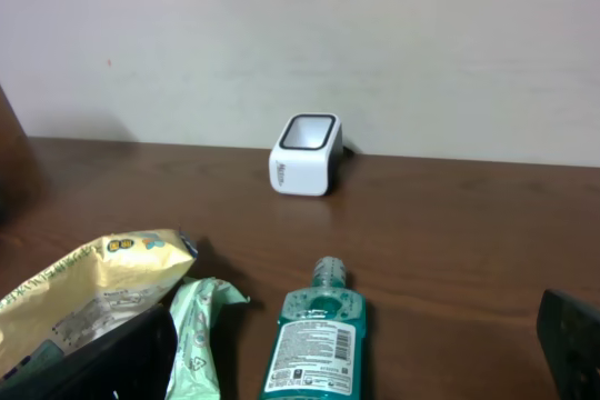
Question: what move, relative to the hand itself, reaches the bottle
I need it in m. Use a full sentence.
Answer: Relative to the jaws and in their own frame, the bottle is 0.021 meters left, 0.128 meters down and 0.107 meters forward.

